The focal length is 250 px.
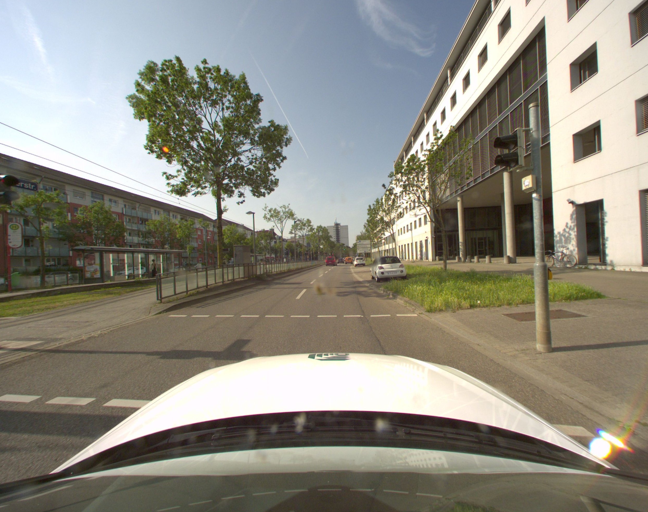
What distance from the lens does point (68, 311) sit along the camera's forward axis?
798 cm

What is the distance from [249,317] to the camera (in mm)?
6745

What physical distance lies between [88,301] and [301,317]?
31.4 feet

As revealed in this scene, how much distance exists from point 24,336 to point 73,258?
149 ft

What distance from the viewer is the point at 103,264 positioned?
1793 cm

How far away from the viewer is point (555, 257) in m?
13.9

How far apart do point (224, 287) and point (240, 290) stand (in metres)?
0.78

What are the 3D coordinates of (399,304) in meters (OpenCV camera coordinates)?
(2.34, 1.48, 7.71)

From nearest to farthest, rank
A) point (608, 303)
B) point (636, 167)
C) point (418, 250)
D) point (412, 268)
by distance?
point (608, 303) < point (636, 167) < point (412, 268) < point (418, 250)

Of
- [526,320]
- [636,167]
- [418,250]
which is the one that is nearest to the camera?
[526,320]

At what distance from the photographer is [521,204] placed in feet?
111

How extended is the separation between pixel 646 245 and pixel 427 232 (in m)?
25.9

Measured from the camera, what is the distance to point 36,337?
5.46 meters

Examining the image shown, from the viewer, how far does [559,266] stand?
13.4 metres

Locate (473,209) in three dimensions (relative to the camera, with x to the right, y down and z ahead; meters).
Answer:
(20.43, -6.24, 34.34)

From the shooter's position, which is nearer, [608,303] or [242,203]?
[608,303]

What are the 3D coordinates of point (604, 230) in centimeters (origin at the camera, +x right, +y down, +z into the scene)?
(1254, -114, 1117)

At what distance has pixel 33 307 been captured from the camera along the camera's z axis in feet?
30.3

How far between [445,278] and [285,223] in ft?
64.7

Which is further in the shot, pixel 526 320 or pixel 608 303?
pixel 608 303

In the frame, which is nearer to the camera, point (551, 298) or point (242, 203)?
point (551, 298)

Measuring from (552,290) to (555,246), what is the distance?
10.0 metres

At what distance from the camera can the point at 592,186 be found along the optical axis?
1161 cm
